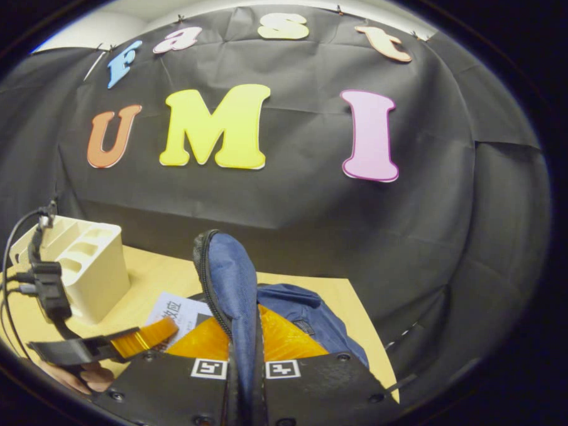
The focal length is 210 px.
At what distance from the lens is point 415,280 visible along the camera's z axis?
1.801 feet

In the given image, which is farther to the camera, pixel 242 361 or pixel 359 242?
pixel 359 242

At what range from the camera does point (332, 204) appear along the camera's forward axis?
53.8 centimetres

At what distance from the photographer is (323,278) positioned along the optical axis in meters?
0.635

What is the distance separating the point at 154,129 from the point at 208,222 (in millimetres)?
419

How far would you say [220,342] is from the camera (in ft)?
0.270

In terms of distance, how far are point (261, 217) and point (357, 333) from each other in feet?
1.416

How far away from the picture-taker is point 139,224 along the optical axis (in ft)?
1.992

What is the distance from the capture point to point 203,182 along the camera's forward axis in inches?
22.40

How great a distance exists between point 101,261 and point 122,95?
0.778 meters

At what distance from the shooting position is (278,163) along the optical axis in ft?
1.765

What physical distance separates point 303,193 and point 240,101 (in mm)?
354

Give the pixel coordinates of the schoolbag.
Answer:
(308, 314)

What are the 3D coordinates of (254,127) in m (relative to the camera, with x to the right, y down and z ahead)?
(-0.070, -0.270, 0.528)

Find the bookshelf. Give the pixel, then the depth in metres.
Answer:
(81,270), 0.215 metres

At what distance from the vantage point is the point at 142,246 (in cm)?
63.0

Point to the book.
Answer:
(182, 313)

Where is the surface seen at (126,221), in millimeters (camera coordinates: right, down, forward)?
(-582, 21, 609)

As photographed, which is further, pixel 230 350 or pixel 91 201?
pixel 91 201

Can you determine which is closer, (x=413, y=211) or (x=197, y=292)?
(x=197, y=292)
